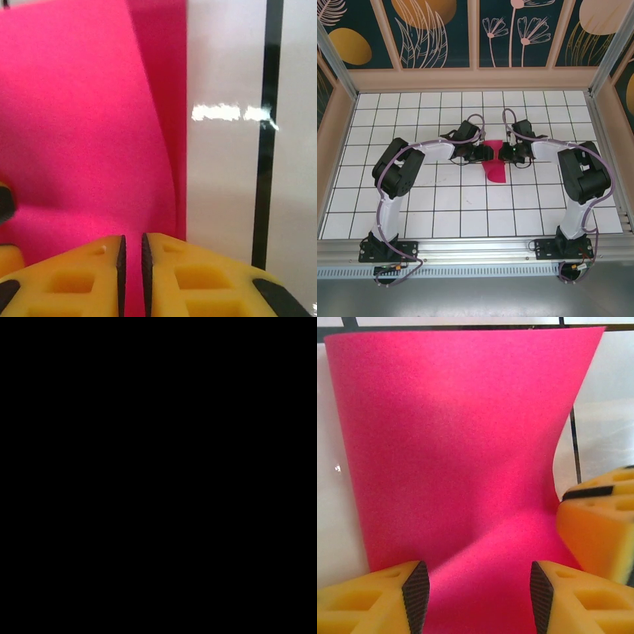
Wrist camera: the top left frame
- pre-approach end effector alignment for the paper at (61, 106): 26 mm left; 35 mm up
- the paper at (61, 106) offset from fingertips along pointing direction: 33 mm
